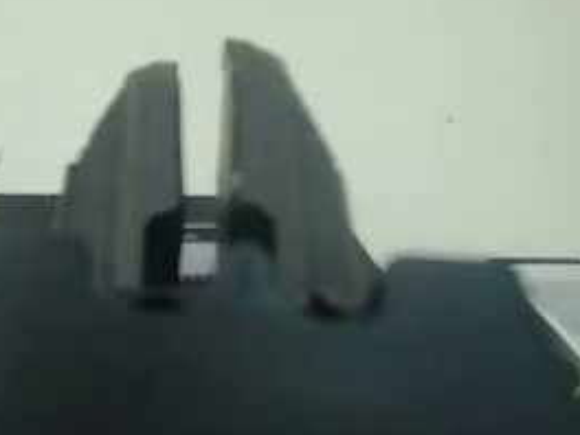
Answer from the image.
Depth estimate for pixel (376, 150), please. Approximately 313 millimetres
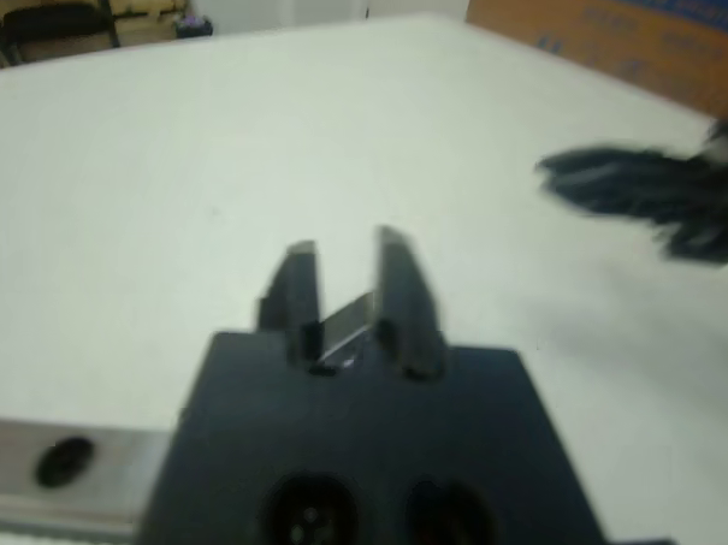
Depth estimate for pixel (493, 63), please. Approximately 571 millimetres
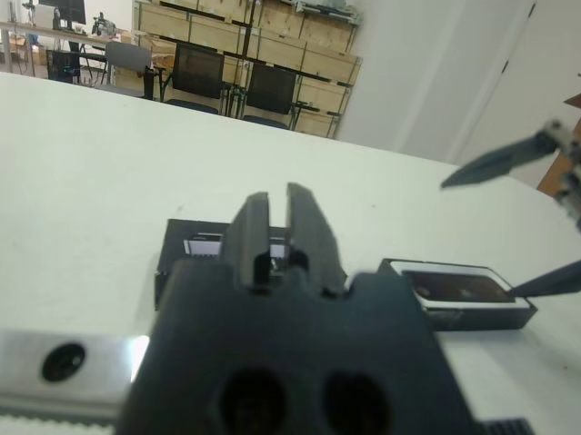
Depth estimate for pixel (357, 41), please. Approximately 2372 millimetres
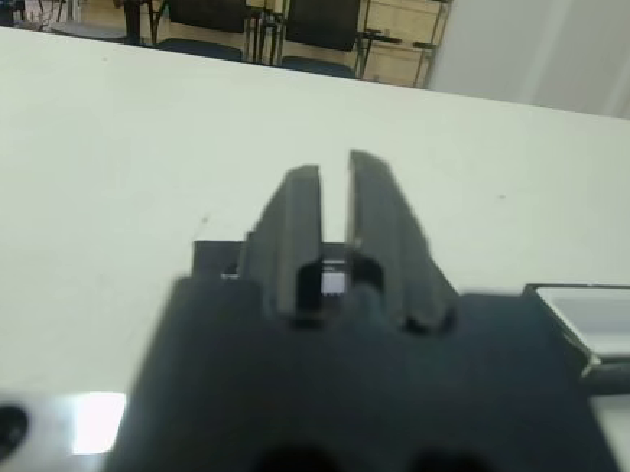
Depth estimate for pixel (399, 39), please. Approximately 2361 millimetres
